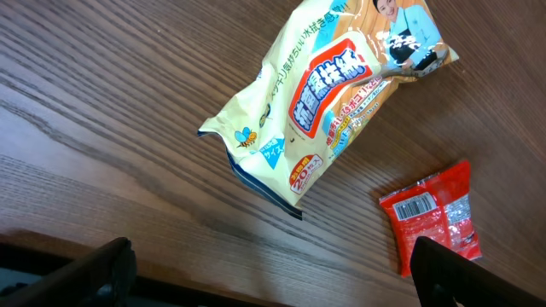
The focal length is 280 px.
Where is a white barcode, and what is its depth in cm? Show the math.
Pixel: (418, 205)
Endpoints: (396, 212), (433, 200)
Size in the image = √((433 - 396)² + (212 - 200)²) = 39 px
Actual size ≈ 4.5 cm
Depth = focal length · actual size / size in the image = 280 · 4.5 / 39 = 32.3 cm
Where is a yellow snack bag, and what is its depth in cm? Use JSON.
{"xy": [355, 46], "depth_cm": 20.7}
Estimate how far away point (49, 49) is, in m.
0.194
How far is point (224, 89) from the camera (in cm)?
23.4
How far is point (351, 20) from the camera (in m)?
0.196
